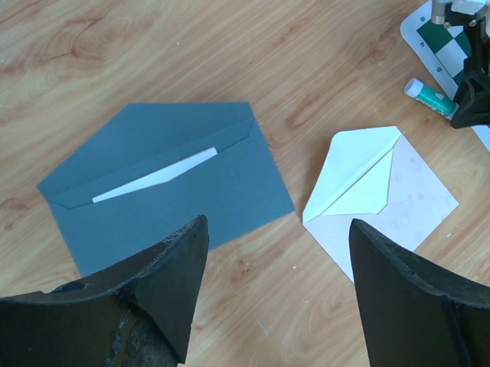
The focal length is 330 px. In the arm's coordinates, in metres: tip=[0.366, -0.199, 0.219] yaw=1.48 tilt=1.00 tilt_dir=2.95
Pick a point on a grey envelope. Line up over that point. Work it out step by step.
Grey envelope: at (231, 190)
Spot straight below the gripper: (247, 222)
Gap right in the image ~ -0.017 m
Gap up in the image ~ 0.033 m
Image right, in the arm's axes = (cos(yaw), sin(yaw)) = (cos(1.48), sin(1.48)) = (0.091, 0.996)
Image up, in the arm's axes = (-sin(yaw), cos(yaw)) = (-0.996, 0.091)
Move = gap right * image right + gap up * image up = -0.017 * (0.091, 0.996) + 0.033 * (-0.996, 0.091) = (-0.034, -0.014) m
Target = tip + move = (0.366, -0.199) + (-0.034, -0.014) = (0.332, -0.213) m
Distance to move = sqrt((-0.034)**2 + (-0.014)**2) = 0.037 m
Lined up already (within 0.02 m)? 0.037 >= 0.02, so no
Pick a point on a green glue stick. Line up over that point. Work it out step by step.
Green glue stick: at (420, 92)
Spot straight below the gripper: (247, 222)
Gap right in the image ~ 0.195 m
Gap up in the image ~ 0.153 m
Image right, in the arm's axes = (cos(yaw), sin(yaw)) = (cos(1.48), sin(1.48)) = (0.091, 0.996)
Image up, in the arm's axes = (-sin(yaw), cos(yaw)) = (-0.996, 0.091)
Move = gap right * image right + gap up * image up = 0.195 * (0.091, 0.996) + 0.153 * (-0.996, 0.091) = (-0.135, 0.208) m
Target = tip + move = (0.366, -0.199) + (-0.135, 0.208) = (0.231, 0.009) m
Distance to move = sqrt((-0.135)**2 + 0.208**2) = 0.248 m
Lined up already (within 0.02 m)? 0.248 >= 0.02, so no
